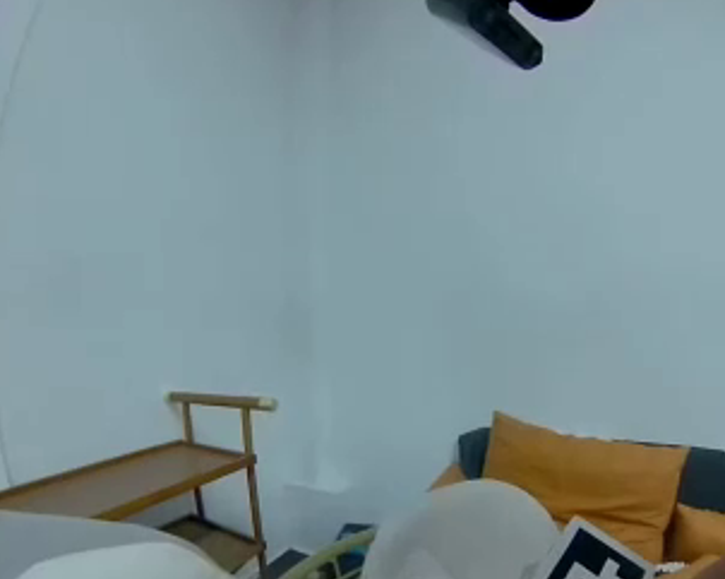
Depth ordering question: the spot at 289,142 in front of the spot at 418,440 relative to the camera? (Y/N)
N

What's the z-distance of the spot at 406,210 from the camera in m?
1.229 m

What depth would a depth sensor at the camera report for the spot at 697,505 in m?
0.574 m

